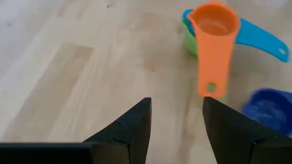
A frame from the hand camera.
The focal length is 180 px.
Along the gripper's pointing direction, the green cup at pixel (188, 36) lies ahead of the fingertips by 14.7 cm.
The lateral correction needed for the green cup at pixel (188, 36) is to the right.
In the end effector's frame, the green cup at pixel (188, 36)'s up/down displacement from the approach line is 2.2 cm up.
